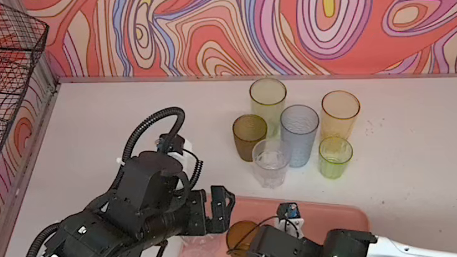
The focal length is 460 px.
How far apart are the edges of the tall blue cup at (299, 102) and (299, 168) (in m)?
0.15
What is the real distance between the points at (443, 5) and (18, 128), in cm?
108.1
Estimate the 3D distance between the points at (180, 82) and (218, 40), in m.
0.17
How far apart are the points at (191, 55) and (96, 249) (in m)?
0.80
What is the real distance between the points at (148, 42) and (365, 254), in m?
0.84
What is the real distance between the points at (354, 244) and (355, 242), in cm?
0.3
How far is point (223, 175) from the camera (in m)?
1.05
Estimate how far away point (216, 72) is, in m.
1.26
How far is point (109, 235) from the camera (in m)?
0.50
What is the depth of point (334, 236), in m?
0.56
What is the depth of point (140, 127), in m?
0.53
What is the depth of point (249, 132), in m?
1.03
